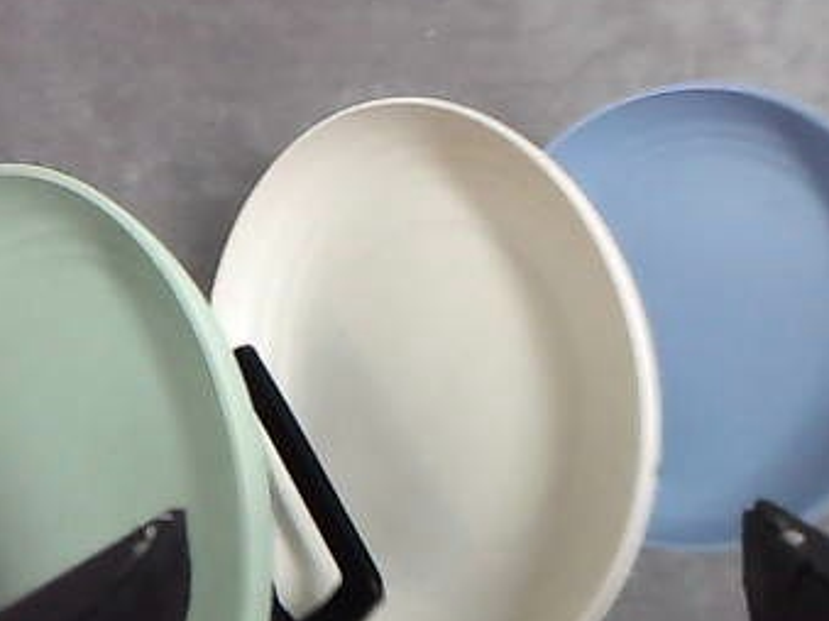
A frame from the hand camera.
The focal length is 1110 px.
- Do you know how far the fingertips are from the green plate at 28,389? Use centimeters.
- 24.1 cm.
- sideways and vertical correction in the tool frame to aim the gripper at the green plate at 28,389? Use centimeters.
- 13.0 cm to the left; 6.3 cm down.
